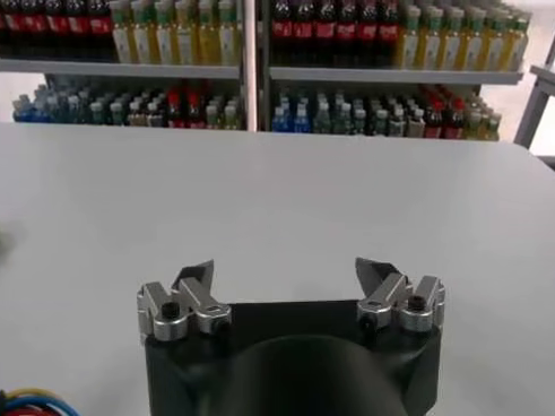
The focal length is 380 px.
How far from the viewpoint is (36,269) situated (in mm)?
330

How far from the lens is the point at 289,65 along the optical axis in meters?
1.31

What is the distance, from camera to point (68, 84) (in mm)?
1617

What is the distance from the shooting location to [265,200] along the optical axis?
429mm

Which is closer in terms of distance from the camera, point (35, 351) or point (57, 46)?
point (35, 351)

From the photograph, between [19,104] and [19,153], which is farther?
[19,104]

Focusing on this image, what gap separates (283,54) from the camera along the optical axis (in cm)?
130.7

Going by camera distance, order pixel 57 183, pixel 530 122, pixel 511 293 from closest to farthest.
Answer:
1. pixel 511 293
2. pixel 57 183
3. pixel 530 122

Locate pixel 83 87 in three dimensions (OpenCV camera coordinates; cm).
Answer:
(-77.7, -48.2, 153.6)

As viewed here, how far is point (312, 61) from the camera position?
4.301ft

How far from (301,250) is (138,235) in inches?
6.28

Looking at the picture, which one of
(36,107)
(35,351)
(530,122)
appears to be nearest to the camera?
(35,351)

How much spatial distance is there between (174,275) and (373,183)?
0.864 ft

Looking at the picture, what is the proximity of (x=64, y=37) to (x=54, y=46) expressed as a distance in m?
0.06

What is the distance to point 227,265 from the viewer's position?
13.24 inches

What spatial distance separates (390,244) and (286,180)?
16.1 centimetres

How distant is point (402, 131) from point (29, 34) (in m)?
1.34

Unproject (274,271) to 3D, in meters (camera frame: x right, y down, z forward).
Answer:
(-0.003, 0.056, 0.328)

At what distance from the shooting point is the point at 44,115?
143.0 centimetres

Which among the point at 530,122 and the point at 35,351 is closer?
the point at 35,351

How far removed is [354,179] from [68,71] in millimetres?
1273

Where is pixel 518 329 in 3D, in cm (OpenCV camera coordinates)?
(18.4, 9.3, 27.4)

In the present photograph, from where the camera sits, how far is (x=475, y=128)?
134.9cm
